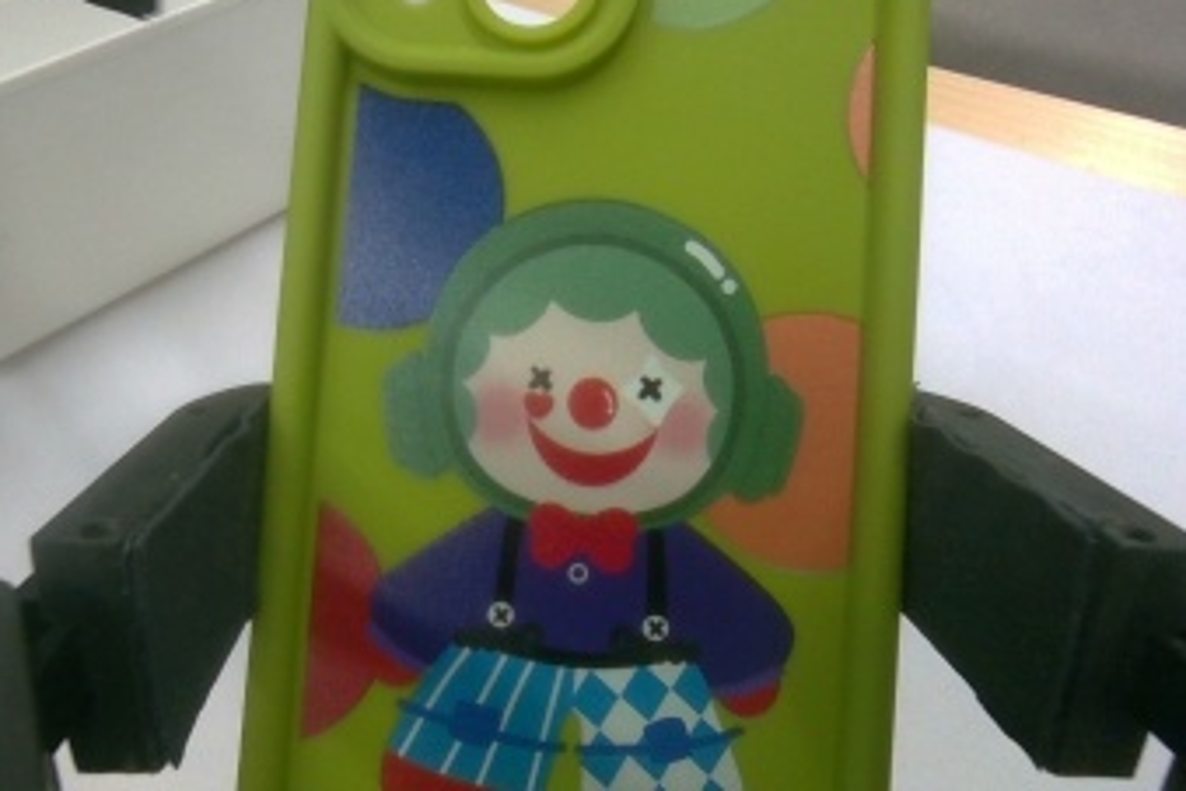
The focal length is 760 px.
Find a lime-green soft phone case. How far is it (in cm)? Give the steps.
Location: (593, 379)
Endpoints: (277, 357), (910, 384)
Span in pixels = √((910 − 277)² + (384 − 357)²) = 634 px
Actual span ≈ 6.7 cm
Distance = focal length × actual span / span in pixels = 760 × 6.7 / 634 = 8.0 cm
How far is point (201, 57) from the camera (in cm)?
26.9
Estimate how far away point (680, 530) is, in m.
0.080
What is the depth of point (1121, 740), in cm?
6.2
